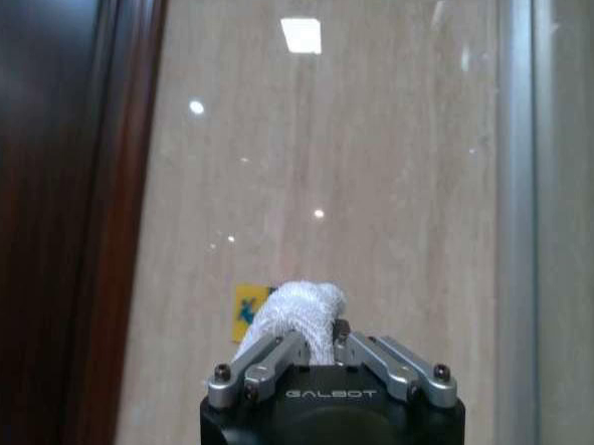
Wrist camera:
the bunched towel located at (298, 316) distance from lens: 18 centimeters
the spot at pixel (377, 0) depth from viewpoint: 49 centimeters
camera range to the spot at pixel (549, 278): 37 centimeters
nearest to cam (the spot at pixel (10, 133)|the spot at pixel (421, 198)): the spot at pixel (421, 198)
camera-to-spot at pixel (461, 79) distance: 46 centimeters
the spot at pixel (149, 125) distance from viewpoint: 51 centimeters
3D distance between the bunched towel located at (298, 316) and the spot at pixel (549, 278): 34 centimeters
